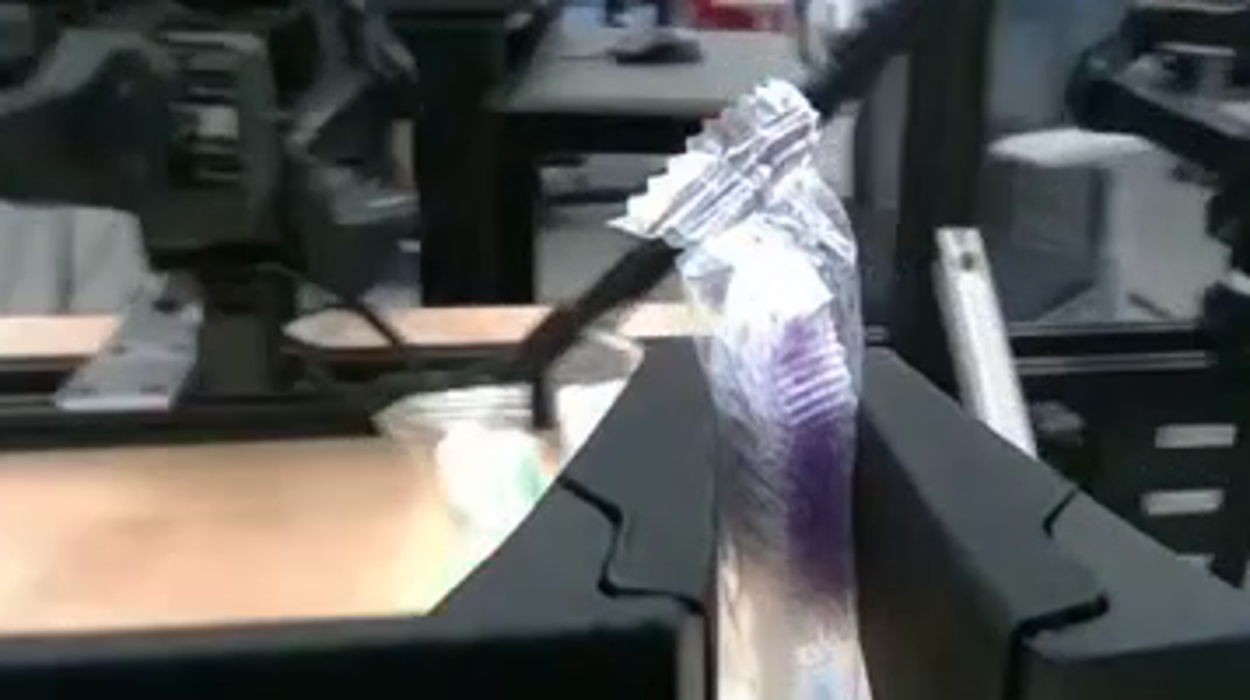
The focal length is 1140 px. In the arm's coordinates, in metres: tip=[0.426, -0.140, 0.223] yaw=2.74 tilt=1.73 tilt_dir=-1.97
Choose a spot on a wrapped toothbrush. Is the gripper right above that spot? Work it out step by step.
Wrapped toothbrush: at (775, 341)
Going straight down, the gripper lands at: (786, 390)
Offset right in the picture ≈ -0.002 m
Offset up in the picture ≈ -0.005 m (as if seen from straight overhead; perspective puts the point's pixel above the landing spot)
Picture right, in the arm's axes = (cos(yaw), sin(yaw)) = (cos(2.74), sin(2.74)) = (-0.920, 0.391)
Picture up, in the arm's axes = (-sin(yaw), cos(yaw)) = (-0.391, -0.920)
Move = offset right · picture right + offset up · picture up = -0.002 · (-0.920, 0.391) + (-0.005) · (-0.391, -0.920) = (0.004, 0.004) m
New position = tip + move = (0.426, -0.140) + (0.004, 0.004) = (0.430, -0.136) m
Length of the move = √(0.004² + 0.004²) = 0.006 m
Lined up (within 0.02 m)? 0.006 < 0.02, so yes
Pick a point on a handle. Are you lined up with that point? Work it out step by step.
Handle: at (786, 470)
Going straight down, the gripper lands at: (786, 390)
Offset right in the picture ≈ -0.001 m
Offset up in the picture ≈ -0.016 m
Picture right, in the arm's axes = (cos(yaw), sin(yaw)) = (cos(2.74), sin(2.74)) = (-0.920, 0.391)
Picture up, in the arm's axes = (-sin(yaw), cos(yaw)) = (-0.391, -0.920)
Move = offset right · picture right + offset up · picture up = -0.001 · (-0.920, 0.391) + (-0.016) · (-0.391, -0.920) = (0.007, 0.014) m
New position = tip + move = (0.426, -0.140) + (0.007, 0.014) = (0.433, -0.126) m
Length of the move = √(0.007² + 0.014²) = 0.016 m
Lined up (within 0.02 m)? 0.016 < 0.02, so yes
